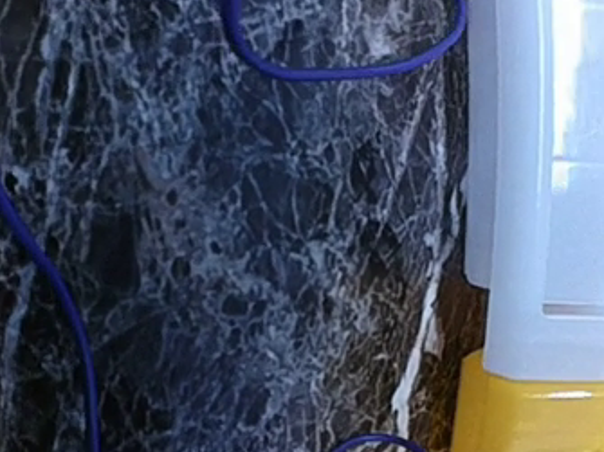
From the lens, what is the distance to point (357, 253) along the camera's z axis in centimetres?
12.9

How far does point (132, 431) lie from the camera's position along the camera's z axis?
0.098 m

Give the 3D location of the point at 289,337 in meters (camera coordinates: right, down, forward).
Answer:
(-0.002, 0.022, 0.120)

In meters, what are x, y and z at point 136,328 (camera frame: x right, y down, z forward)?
(-0.027, 0.017, 0.096)

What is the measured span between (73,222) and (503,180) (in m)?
0.080

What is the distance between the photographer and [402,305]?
14.3 centimetres

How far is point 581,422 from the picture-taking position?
0.395 feet

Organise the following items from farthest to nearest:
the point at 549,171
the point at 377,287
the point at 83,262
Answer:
the point at 377,287
the point at 549,171
the point at 83,262

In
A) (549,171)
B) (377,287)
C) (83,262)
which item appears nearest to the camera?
(83,262)

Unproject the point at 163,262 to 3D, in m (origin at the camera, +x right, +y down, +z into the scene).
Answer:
(-0.022, 0.006, 0.098)

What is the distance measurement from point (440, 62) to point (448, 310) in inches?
2.47

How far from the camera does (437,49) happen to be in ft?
0.449

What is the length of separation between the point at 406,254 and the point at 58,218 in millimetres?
82

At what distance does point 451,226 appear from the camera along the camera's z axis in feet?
0.498

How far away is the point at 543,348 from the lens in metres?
0.119

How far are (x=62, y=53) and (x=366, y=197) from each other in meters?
0.070

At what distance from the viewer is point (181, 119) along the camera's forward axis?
0.096 meters

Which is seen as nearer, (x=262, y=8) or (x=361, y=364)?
(x=262, y=8)

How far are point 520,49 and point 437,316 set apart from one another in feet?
0.235

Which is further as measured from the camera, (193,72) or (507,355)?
(507,355)

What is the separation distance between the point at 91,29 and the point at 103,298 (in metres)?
0.041

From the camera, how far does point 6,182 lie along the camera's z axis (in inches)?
3.10

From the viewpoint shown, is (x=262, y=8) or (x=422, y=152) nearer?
(x=262, y=8)
